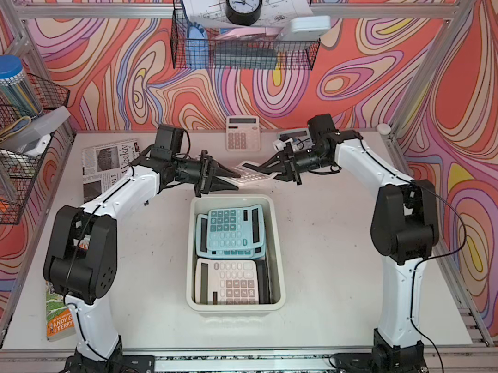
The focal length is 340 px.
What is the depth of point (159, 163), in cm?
69.9
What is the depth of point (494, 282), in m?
0.823
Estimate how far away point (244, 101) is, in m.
1.174
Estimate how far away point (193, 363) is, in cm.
77.1
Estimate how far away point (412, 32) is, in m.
0.982
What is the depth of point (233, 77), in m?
1.105
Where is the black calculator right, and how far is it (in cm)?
(263, 272), 81.3 cm
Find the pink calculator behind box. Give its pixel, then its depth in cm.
(217, 280), 79.8 cm
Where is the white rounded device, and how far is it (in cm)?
(300, 26), 71.9 cm
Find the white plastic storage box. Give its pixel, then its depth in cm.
(235, 267), 82.0 cm
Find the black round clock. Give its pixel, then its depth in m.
(244, 1), 0.799 m
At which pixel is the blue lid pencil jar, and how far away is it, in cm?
(7, 70), 70.2 cm
